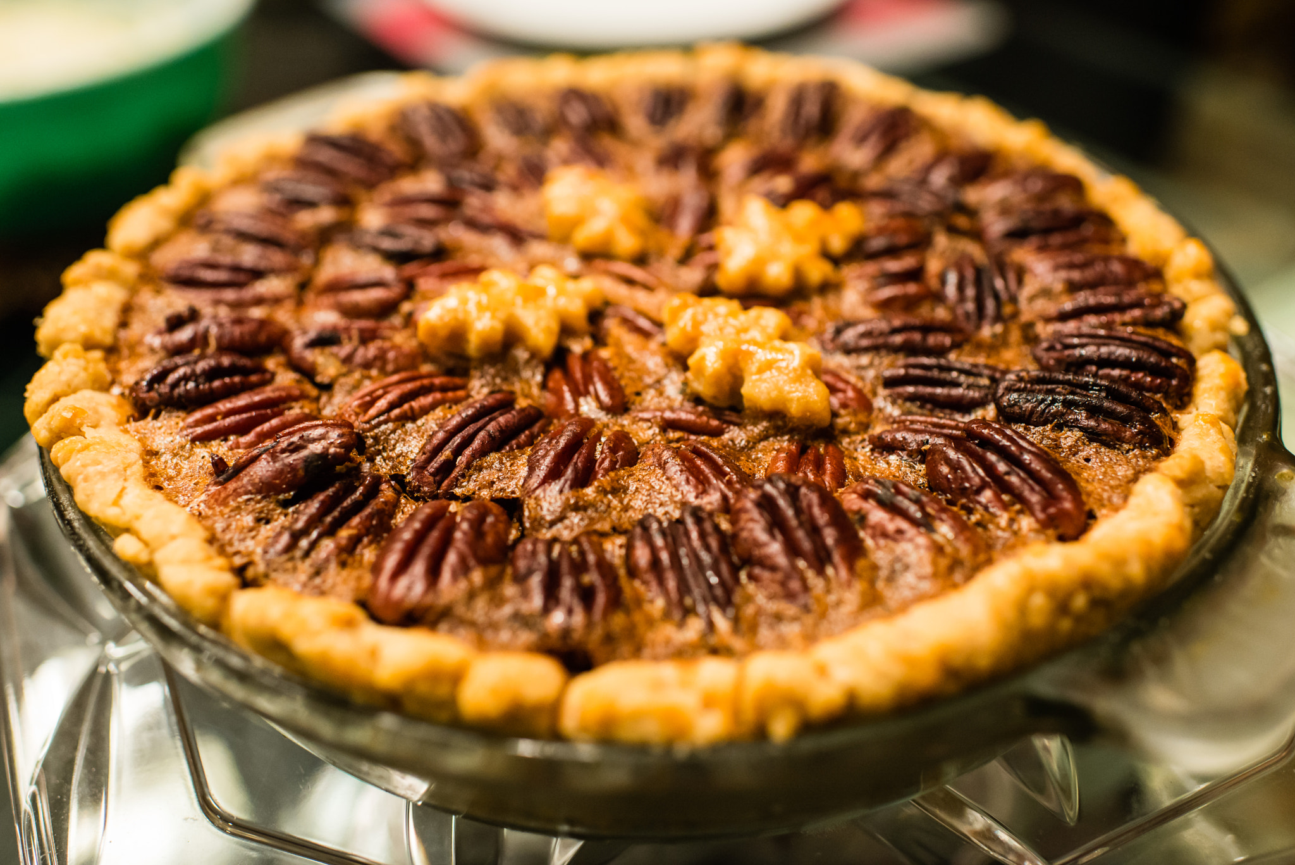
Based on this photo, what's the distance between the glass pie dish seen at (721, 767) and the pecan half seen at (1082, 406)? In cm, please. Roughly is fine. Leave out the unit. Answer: 11
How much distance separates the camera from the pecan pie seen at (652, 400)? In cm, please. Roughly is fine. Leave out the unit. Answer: 28
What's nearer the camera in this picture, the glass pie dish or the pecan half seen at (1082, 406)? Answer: glass pie dish
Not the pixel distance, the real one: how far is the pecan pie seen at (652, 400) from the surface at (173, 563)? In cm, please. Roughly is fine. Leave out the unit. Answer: 10
